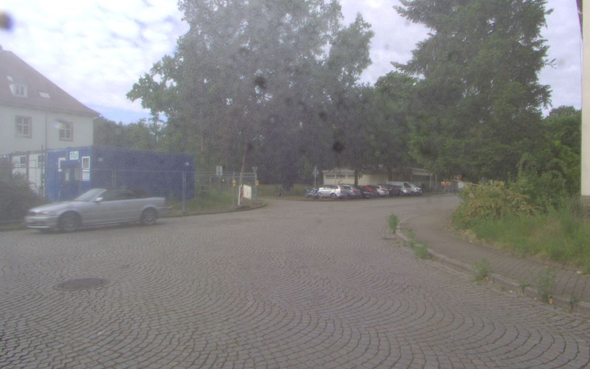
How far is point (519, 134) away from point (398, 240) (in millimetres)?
10355

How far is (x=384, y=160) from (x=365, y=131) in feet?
39.9

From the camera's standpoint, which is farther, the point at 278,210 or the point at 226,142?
the point at 226,142

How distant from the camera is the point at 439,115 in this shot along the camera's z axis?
17069mm

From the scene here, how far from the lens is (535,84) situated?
649 inches

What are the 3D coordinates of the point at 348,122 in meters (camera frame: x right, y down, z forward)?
(7.02, -7.75, 51.92)

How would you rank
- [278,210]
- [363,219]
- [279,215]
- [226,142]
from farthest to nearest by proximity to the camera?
1. [226,142]
2. [278,210]
3. [279,215]
4. [363,219]

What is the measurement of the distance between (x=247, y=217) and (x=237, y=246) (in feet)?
25.9

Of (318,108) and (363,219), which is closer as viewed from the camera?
(363,219)

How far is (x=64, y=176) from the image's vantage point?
66.0 feet

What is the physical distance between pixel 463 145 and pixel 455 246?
619 centimetres

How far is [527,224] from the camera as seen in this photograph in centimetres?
1077

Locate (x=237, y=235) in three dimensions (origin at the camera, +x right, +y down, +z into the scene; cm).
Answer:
(-163, 143, 1159)

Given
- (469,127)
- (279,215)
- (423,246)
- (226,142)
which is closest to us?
(423,246)

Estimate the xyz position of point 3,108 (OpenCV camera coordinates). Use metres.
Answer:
(-30.49, -7.68, 42.74)

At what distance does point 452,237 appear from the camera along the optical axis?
1149 centimetres

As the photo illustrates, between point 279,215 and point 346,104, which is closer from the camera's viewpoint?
point 279,215

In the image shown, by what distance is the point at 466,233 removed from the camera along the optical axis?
1164 centimetres

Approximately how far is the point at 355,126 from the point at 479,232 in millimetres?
40536

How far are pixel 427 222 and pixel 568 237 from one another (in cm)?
763

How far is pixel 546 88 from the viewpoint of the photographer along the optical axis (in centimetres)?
1765

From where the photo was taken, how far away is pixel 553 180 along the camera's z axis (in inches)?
499

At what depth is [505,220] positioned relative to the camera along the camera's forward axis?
1151 centimetres
